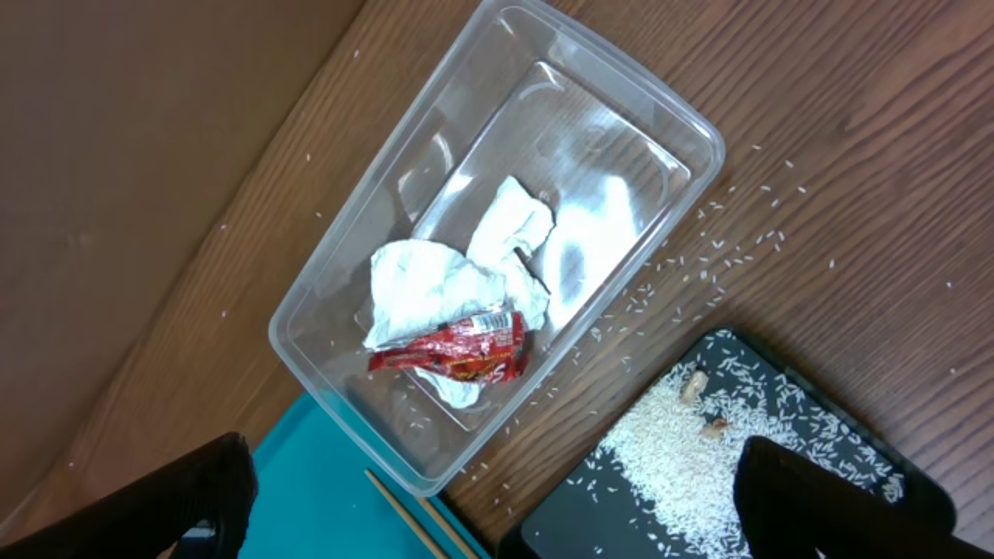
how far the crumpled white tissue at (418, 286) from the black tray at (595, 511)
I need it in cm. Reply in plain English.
Roughly 23.9 cm.
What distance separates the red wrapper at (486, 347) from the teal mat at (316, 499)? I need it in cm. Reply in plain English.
Close to 26.2 cm.
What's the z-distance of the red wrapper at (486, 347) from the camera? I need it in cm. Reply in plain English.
Depth: 41.1 cm.
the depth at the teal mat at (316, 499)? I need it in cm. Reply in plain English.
Its depth is about 50.9 cm.
